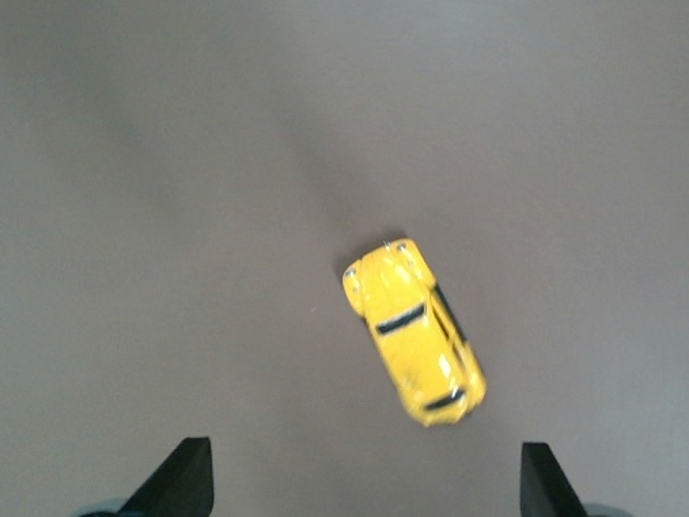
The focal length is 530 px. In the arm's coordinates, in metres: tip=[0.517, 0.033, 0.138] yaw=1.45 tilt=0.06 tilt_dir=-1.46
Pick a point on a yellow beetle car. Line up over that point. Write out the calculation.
Yellow beetle car: pixel (392, 286)
Spot straight below the gripper: (394, 349)
Offset right in the picture ≈ -0.001 m
Offset up in the picture ≈ 0.032 m
Picture right, in the arm's axes = (cos(yaw), sin(yaw)) = (cos(1.45), sin(1.45)) = (0.121, 0.993)
Picture up, in the arm's axes = (-sin(yaw), cos(yaw)) = (-0.993, 0.121)
Move = offset right * picture right + offset up * picture up = -0.001 * (0.121, 0.993) + 0.032 * (-0.993, 0.121) = (-0.032, 0.003) m
Goal = tip + move = (0.517, 0.033) + (-0.032, 0.003) = (0.485, 0.036) m
Distance to move = sqrt((-0.032)^2 + 0.003^2) = 0.032 m
Lined up to begin with (within 0.02 m)? 0.032 >= 0.02, so no
